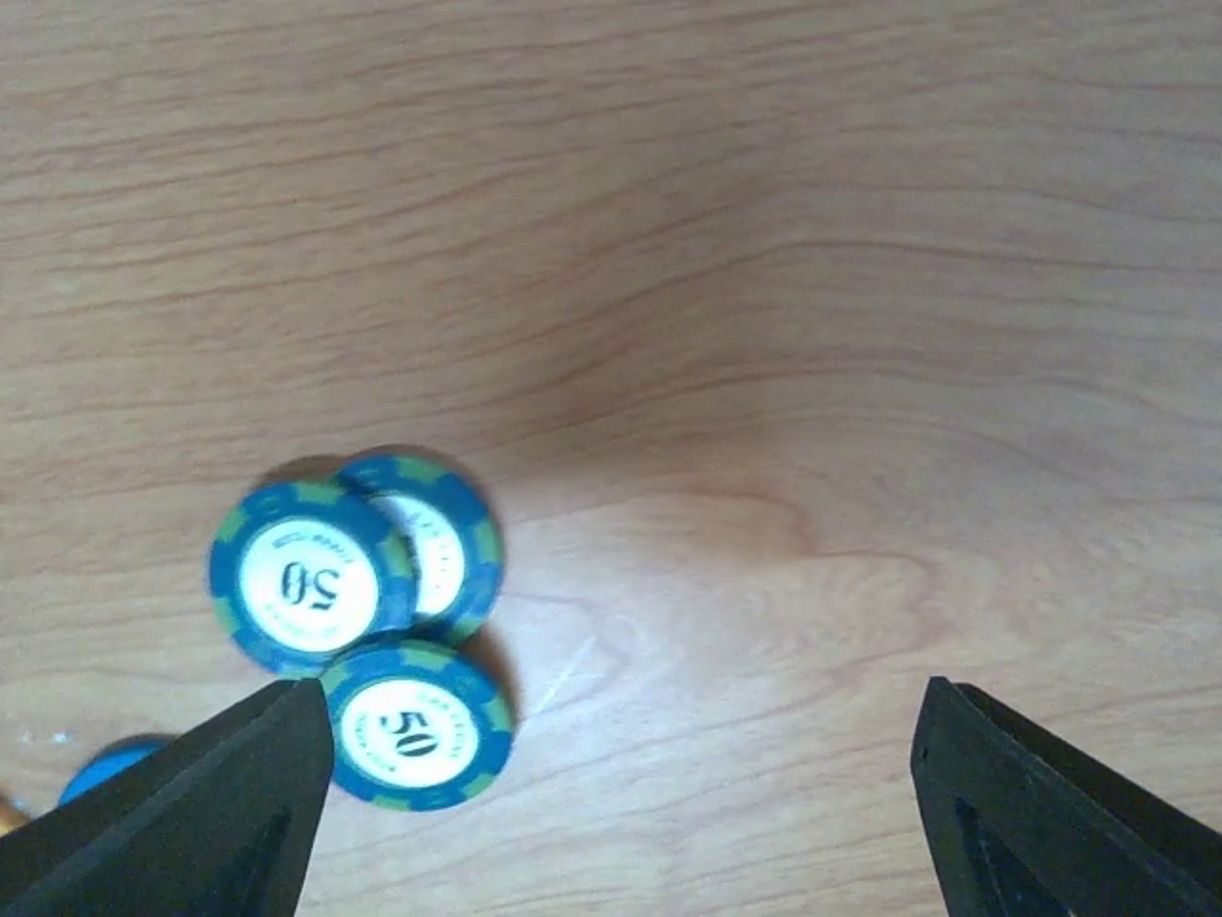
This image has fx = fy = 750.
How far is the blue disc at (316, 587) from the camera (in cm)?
13.9
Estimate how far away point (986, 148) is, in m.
0.124
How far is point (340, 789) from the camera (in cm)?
15.3
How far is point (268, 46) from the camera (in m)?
0.127
